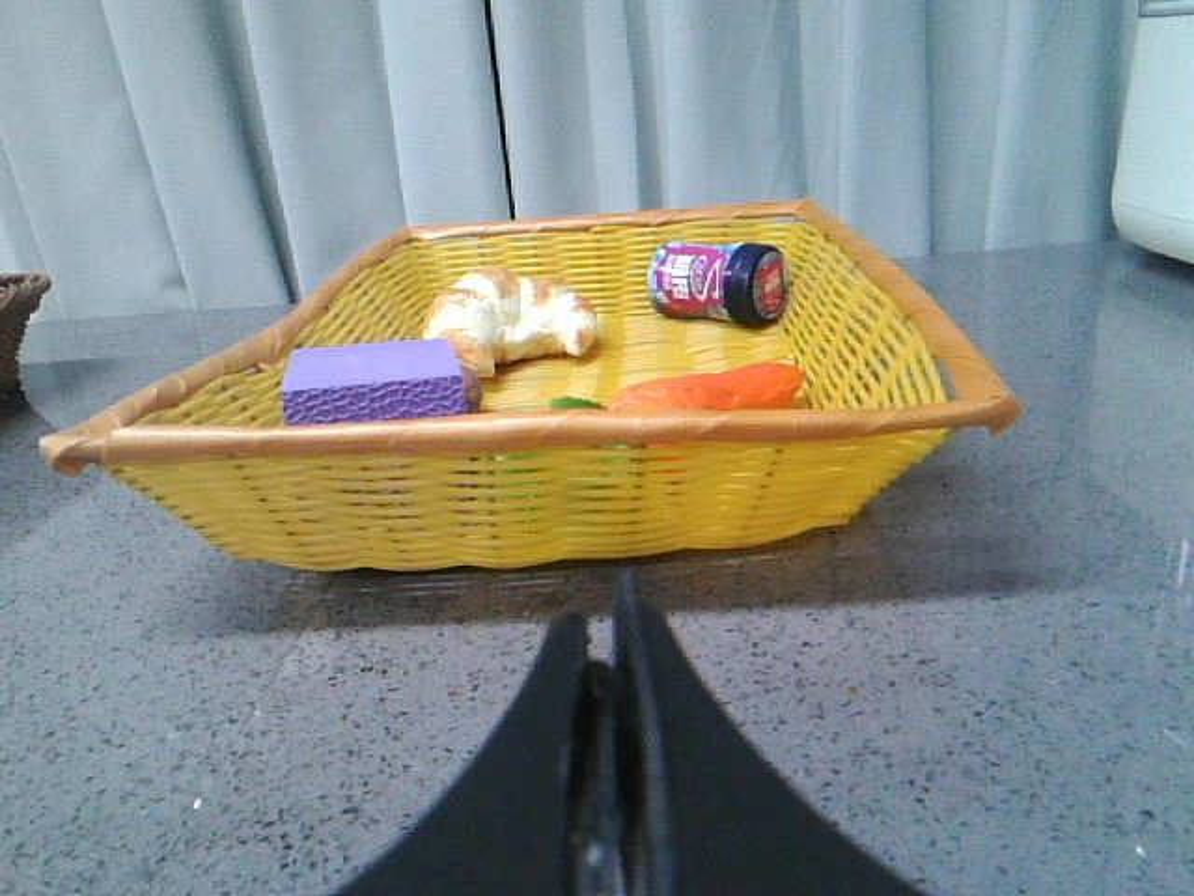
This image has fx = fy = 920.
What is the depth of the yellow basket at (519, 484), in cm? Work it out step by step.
Real size ≈ 28.7 cm
Opposite edges: (75, 426), (981, 358)
Size in the image = √((981 - 75)² + (426 - 358)²) = 909 px
Distance from the camera = focal length × real size / size in the image = 920 × 28.7 / 909 = 29.0 cm
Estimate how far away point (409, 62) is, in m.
0.705
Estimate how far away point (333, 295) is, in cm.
51.1
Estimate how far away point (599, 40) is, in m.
0.699
